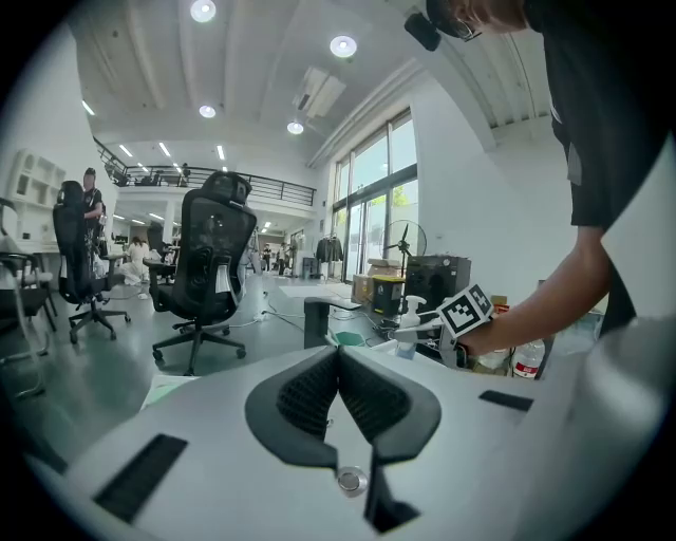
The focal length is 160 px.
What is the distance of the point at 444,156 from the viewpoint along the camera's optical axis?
6.697ft

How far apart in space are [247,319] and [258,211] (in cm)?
502.5

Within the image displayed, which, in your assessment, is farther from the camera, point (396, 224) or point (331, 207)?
point (331, 207)

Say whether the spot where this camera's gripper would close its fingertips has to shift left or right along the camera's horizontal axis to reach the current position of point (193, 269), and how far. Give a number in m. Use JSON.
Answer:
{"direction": "left", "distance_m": 0.764}

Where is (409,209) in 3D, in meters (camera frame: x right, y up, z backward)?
(1.550, 1.263, -3.119)

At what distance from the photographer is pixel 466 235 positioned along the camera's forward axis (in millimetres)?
1889

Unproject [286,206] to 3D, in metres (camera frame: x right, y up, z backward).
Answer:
(-1.918, 2.419, -5.811)

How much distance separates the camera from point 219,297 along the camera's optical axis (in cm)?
79.4

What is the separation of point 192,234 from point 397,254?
3.459 m

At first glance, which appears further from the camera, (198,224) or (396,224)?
(396,224)

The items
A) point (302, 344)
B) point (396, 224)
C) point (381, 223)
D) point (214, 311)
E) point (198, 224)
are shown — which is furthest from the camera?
point (381, 223)

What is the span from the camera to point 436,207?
2268 mm

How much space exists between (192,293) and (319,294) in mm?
2773

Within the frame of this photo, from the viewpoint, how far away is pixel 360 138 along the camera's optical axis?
4279 mm

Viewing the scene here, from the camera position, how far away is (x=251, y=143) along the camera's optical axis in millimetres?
4767

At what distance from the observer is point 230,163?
15.658 ft

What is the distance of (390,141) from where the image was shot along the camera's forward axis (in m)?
3.366

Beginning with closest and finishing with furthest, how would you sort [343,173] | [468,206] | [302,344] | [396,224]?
1. [302,344]
2. [468,206]
3. [396,224]
4. [343,173]

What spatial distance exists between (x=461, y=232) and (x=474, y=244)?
0.269 m

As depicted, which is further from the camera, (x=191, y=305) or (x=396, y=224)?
(x=396, y=224)

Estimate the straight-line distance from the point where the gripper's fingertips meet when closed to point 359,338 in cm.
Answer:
22.9

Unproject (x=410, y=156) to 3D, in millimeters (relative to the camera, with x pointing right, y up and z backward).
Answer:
(1657, 2518, -2970)

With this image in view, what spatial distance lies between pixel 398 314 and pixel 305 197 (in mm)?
5949

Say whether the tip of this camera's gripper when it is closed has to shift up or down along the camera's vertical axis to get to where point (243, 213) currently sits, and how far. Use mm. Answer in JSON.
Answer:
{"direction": "up", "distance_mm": 396}

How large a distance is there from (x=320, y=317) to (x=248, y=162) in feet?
23.263

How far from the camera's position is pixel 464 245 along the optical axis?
1.922m

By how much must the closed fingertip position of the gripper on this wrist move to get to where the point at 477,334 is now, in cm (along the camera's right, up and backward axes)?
(25.4, -6.8, -11.7)
